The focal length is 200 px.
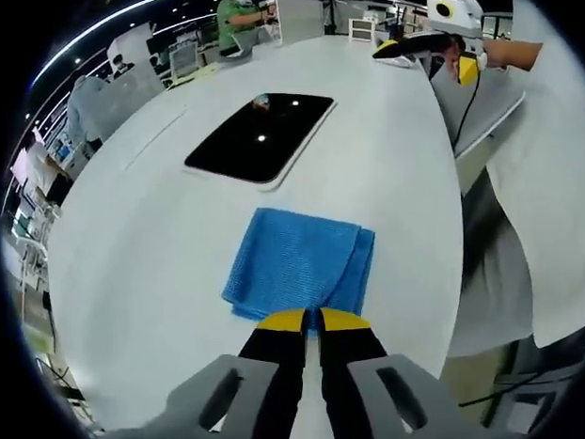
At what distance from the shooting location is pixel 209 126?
322mm

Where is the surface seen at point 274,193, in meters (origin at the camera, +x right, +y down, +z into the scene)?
(-0.019, -0.028, 0.209)

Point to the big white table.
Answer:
[135,274]

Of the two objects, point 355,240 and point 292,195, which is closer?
point 355,240

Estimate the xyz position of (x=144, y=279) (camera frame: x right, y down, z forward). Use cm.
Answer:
(-17.1, 6.7, 17.3)

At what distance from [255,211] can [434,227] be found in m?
0.183

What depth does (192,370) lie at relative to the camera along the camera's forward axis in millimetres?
121

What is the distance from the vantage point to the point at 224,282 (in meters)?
0.164

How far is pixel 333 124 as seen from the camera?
0.267 meters

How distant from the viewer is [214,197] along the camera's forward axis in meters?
0.218

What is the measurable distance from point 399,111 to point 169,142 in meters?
0.443

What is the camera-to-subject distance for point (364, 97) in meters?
0.317

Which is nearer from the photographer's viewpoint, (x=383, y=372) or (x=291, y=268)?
(x=383, y=372)

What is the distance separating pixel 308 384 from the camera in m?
0.111

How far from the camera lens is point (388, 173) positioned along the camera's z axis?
8.06 inches

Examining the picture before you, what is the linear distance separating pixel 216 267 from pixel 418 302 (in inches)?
7.13

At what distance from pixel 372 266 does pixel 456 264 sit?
0.089 m

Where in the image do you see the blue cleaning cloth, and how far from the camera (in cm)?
(300, 264), 14.9 cm

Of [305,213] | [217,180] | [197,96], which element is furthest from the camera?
[197,96]
